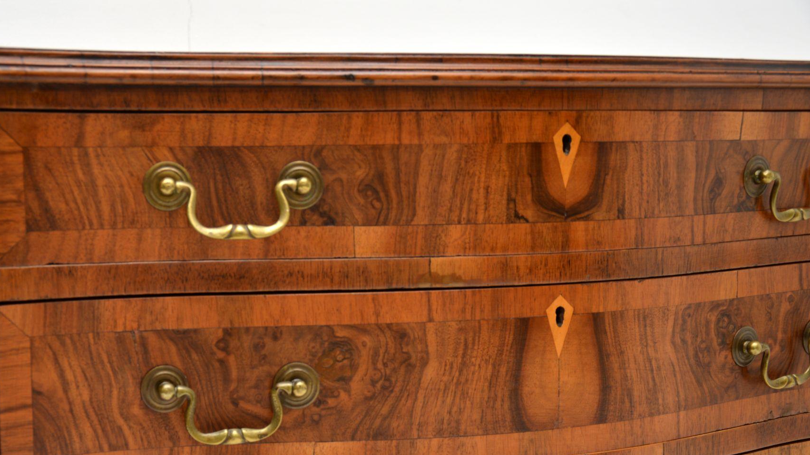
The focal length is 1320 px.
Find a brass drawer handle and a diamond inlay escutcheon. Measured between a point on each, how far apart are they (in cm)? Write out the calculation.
Brass drawer handle: pixel (183, 191), depth ~ 78.1 cm
Diamond inlay escutcheon: pixel (566, 149), depth ~ 82.3 cm
Difference across the image ~ 23.6 cm
Depth difference = 82.3 - 78.1 = 4.2 cm
Total distance = sqrt(difference across the image**2 + depth difference**2) = sqrt(23.6**2 + 4.2**2) = 24.0 cm
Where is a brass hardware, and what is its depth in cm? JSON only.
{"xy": [281, 396], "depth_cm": 81.1}
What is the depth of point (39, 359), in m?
0.781
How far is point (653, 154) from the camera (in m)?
0.842
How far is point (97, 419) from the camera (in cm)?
79.3
